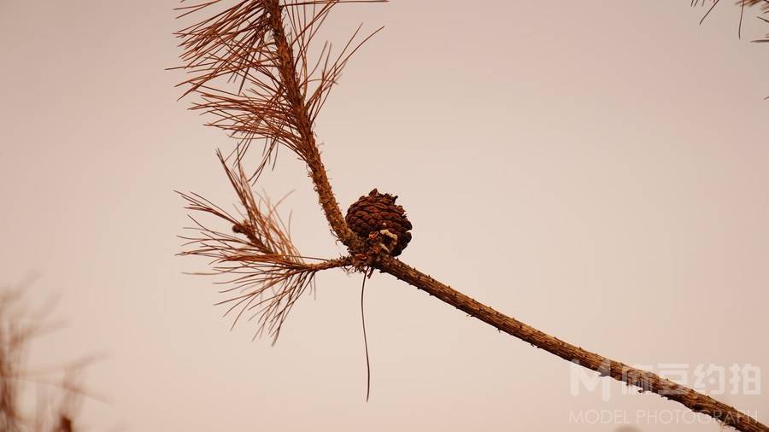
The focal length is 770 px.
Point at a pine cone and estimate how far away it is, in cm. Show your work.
Pixel: (380, 221)
Edge pixels: (355, 201), (407, 243)
Size in pixels = sqrt((407 - 355)^2 + (243 - 201)^2) = 67 px
Actual size ≈ 4.7 cm
Depth = focal length * actual size / size in pixels = 770 * 4.7 / 67 = 54.0 cm
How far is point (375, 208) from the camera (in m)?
0.535
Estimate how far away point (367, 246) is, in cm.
52.3
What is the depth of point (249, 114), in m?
0.583
